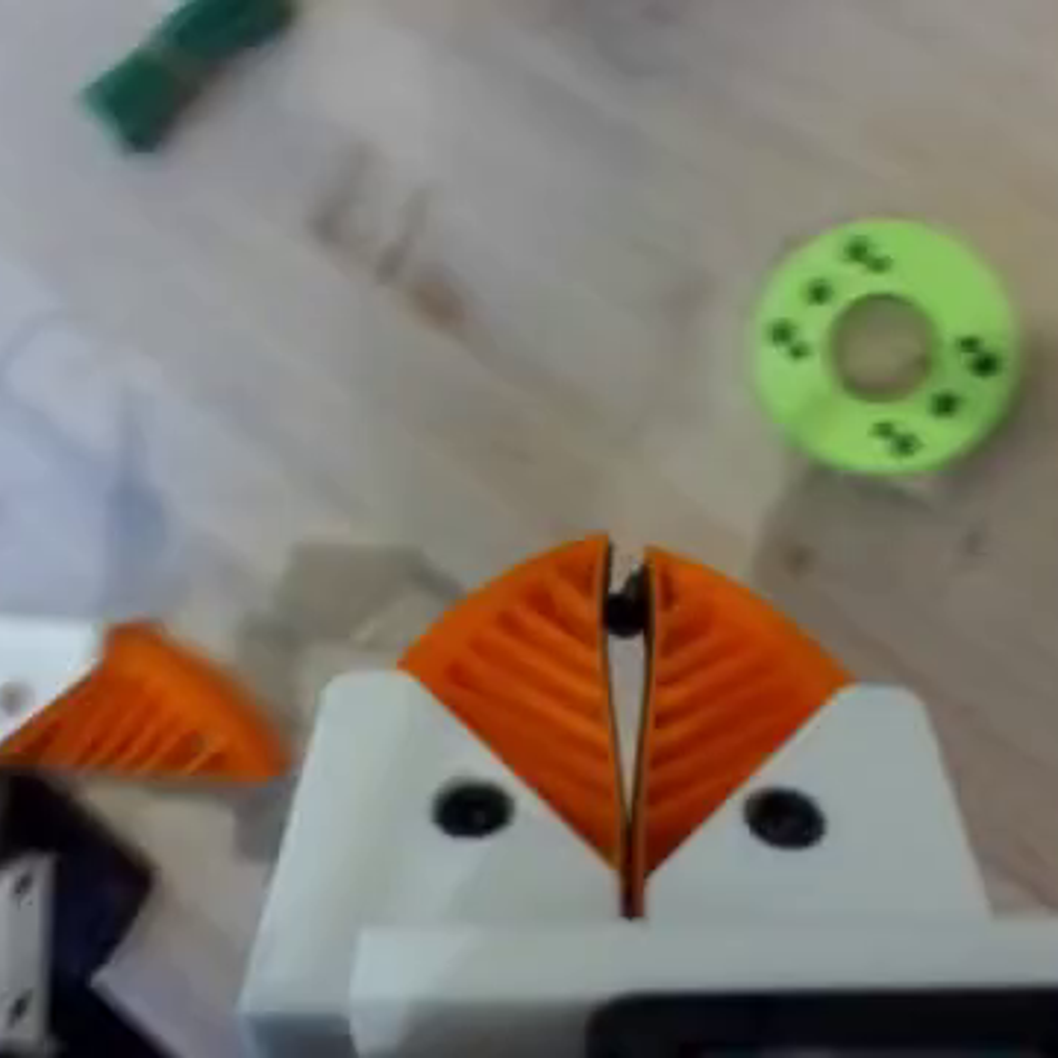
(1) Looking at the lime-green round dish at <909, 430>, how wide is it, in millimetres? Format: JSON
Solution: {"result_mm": 88}
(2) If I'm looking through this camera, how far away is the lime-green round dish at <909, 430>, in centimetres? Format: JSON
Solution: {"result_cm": 37.1}
